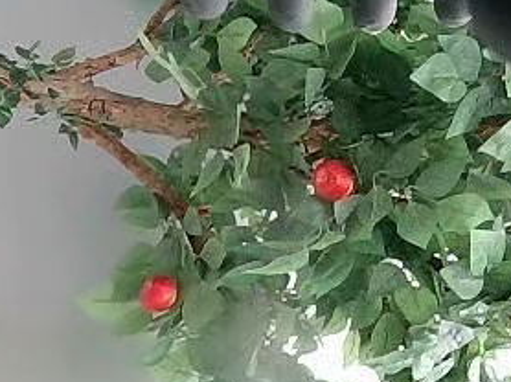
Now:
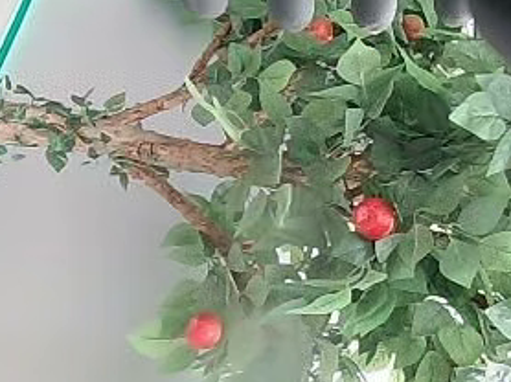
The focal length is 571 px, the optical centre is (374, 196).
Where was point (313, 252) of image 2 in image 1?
[271, 215]
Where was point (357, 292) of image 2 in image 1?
[314, 253]
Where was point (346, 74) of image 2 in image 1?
[308, 32]
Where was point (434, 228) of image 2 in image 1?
[394, 193]
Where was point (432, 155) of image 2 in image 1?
[393, 118]
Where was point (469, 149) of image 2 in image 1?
[430, 113]
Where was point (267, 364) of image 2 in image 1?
[223, 326]
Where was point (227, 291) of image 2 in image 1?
[182, 254]
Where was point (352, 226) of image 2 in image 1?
[311, 189]
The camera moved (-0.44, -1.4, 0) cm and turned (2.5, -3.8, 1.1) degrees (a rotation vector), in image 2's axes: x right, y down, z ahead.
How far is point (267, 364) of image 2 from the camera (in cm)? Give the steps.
In image 1: (223, 326)
Lens distortion: small
Corrected for the turn = (223, 326) rotated by (-2.5, 3.8, -1.1) degrees = (264, 353)
Disparity in y = 353 − 364 = -11 px
Pixels from centre = 353 − 196 = 157 px
Depth = (focal length × move down − pixels from centre × move ahead) ÷ disparity = (571 × (-1.4) − 157 × 0) ÷ (-11) = (-799.4 − 0) ÷ (-11) = -799.4 ÷ (-11) = 72.7 cm
